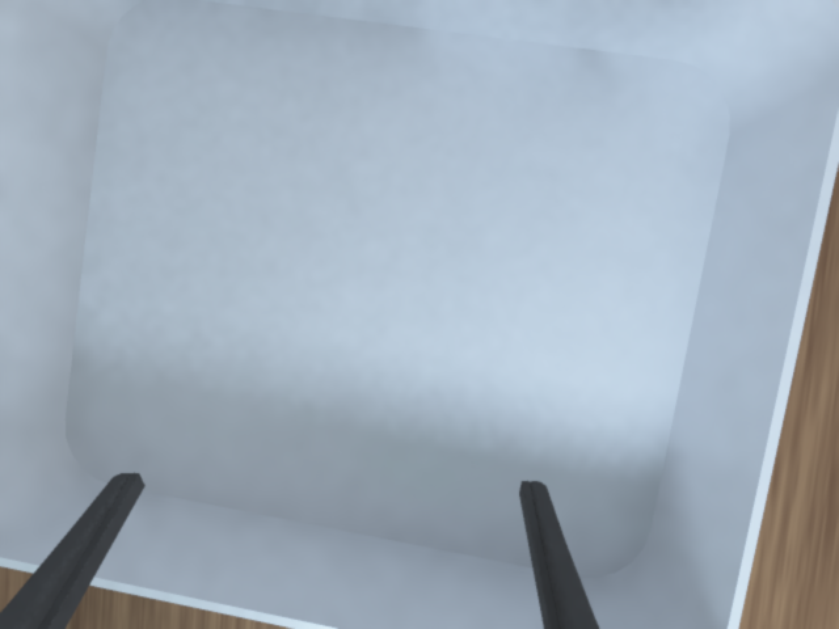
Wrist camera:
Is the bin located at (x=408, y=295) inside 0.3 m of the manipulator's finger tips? yes
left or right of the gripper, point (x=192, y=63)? left
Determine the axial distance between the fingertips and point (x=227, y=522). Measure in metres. approximately 0.064 m
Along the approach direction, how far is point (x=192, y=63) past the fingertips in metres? approximately 0.191 m
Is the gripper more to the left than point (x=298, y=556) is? no
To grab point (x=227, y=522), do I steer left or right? left
